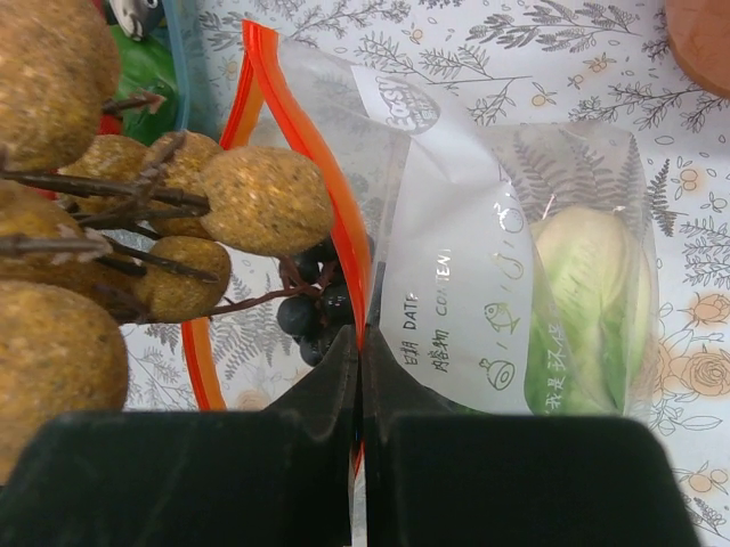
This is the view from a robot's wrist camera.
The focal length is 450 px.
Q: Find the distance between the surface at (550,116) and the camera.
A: 306 mm.
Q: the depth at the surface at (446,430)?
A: 34 mm.
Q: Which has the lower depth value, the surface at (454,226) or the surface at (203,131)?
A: The surface at (454,226).
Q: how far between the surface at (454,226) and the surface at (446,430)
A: 131 mm.
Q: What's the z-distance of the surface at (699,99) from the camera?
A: 277 mm.
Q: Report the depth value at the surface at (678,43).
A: 259 mm.
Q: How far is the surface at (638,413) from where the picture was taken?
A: 281 mm.
